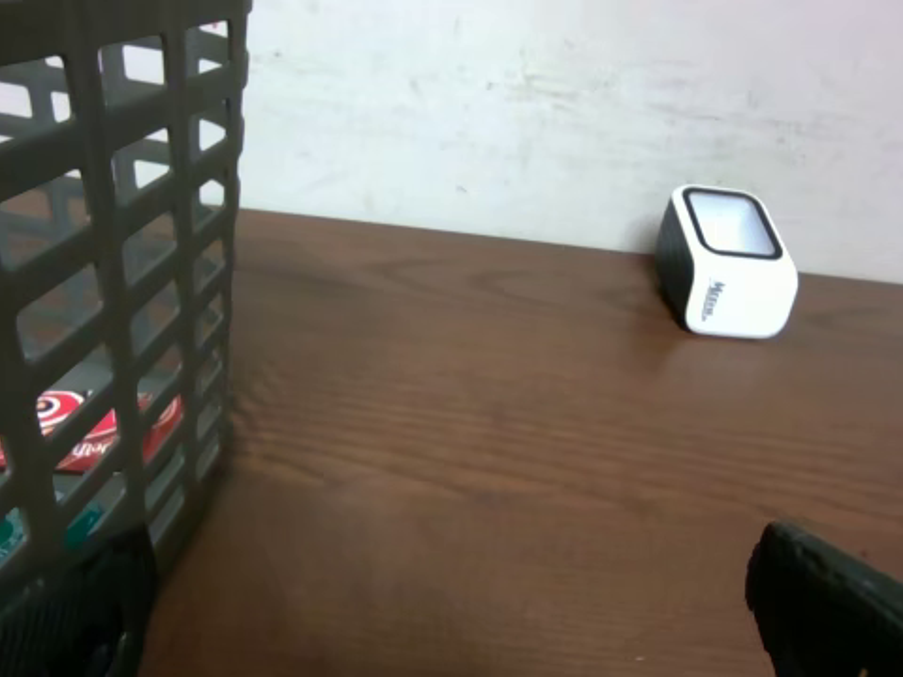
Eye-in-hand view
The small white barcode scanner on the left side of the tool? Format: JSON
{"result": false}
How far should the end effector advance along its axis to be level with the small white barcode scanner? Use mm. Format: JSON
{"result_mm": 376}
